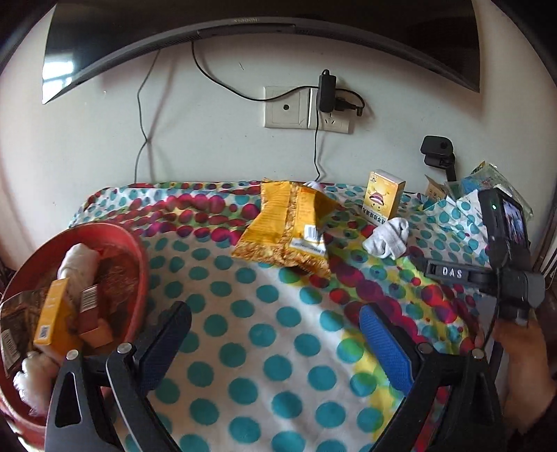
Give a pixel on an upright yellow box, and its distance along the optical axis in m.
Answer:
[383,200], 0.288 m

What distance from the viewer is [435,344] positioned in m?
0.16

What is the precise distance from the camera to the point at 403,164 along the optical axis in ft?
1.36

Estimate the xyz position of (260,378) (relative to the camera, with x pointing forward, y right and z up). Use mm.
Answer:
(148, -12, -113)

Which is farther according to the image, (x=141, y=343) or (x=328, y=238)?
(x=328, y=238)

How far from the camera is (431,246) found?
284 mm

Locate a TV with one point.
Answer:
(243, 24)

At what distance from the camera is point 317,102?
0.32 m

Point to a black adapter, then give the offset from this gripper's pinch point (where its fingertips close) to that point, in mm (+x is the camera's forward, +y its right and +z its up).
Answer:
(327, 92), offset (159, 88, 282)

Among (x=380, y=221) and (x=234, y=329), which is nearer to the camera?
(x=234, y=329)

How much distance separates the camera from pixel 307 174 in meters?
0.44

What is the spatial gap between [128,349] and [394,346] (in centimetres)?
10.7

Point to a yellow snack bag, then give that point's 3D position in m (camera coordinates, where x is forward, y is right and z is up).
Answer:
[285,226], at (0.261, 0.013, 0.017)

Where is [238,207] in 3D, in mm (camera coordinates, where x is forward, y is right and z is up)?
(340, -59, 53)

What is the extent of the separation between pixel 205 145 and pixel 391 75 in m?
0.42

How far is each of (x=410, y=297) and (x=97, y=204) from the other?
0.61m

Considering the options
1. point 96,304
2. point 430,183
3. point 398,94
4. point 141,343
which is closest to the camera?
point 141,343

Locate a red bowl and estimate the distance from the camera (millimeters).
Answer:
(139, 257), 200 millimeters

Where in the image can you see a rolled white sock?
(386,236)

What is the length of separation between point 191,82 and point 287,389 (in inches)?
19.09

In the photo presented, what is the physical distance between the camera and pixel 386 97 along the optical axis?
32.5cm

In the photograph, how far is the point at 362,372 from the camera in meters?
0.15

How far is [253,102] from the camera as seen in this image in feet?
1.12
